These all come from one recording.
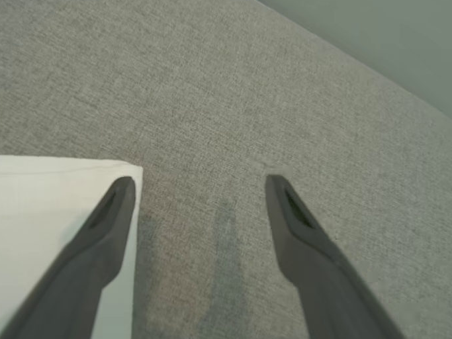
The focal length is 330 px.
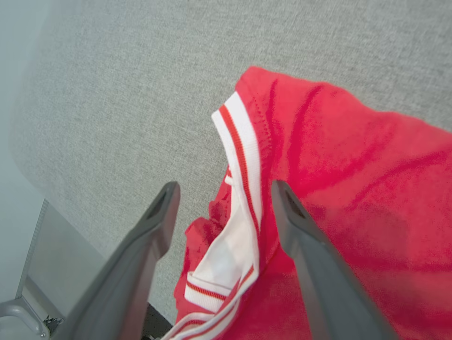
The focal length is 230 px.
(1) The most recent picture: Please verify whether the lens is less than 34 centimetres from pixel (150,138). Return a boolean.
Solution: True
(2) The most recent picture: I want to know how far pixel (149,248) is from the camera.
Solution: 7.3 centimetres
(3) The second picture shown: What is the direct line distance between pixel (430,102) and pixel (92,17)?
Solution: 33.0 centimetres
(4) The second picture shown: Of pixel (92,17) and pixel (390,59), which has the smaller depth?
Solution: Pixel (390,59)
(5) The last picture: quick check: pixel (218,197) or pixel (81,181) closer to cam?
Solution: Pixel (218,197)
